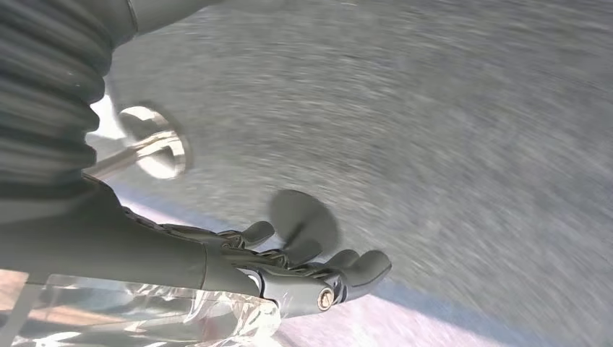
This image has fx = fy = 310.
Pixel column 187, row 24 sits 0.893 m from the camera.
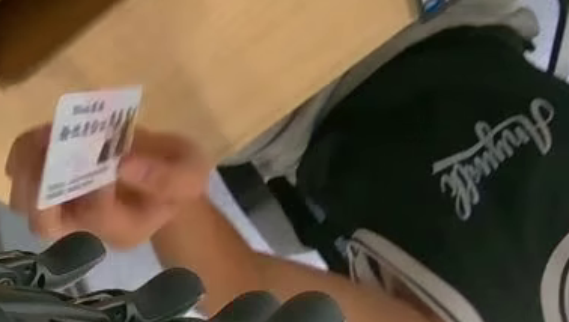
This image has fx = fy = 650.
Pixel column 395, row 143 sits 0.888 m from the camera.
